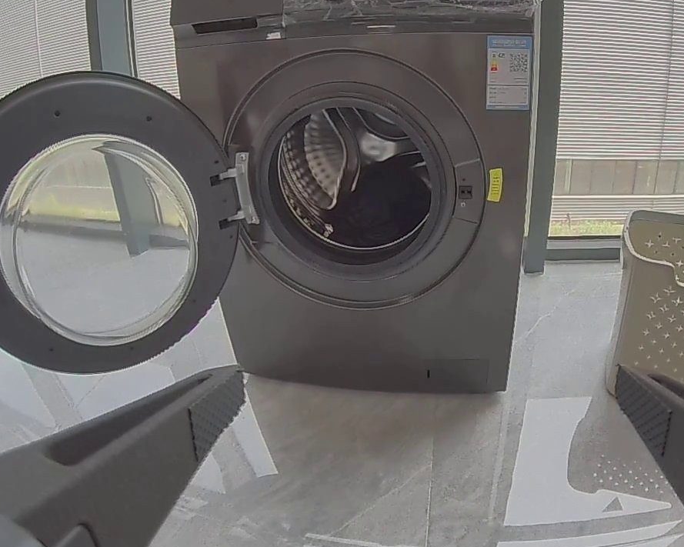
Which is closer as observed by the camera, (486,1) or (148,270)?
(486,1)

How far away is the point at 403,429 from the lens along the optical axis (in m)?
0.785

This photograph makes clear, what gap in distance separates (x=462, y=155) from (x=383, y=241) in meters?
0.252

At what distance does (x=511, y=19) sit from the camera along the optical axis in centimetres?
43.6

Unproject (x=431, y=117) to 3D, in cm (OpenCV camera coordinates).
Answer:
(12.8, -22.7, 54.6)

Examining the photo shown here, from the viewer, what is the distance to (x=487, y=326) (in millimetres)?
716

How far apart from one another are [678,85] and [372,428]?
4.193ft

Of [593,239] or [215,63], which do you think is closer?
[215,63]

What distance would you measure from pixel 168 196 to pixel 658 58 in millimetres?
1313

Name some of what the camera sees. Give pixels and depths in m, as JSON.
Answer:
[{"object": "machine", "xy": [358, 25], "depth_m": 0.492}]

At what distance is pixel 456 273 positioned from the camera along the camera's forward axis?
67.2cm

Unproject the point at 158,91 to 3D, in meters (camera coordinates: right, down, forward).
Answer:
(-0.274, -0.246, 0.523)

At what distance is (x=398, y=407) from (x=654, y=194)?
1083 mm

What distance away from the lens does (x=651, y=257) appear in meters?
0.733

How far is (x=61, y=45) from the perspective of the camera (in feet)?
4.226

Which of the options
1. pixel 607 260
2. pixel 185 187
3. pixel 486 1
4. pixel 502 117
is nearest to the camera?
pixel 486 1

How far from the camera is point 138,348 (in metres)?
0.643

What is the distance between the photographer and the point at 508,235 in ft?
2.005
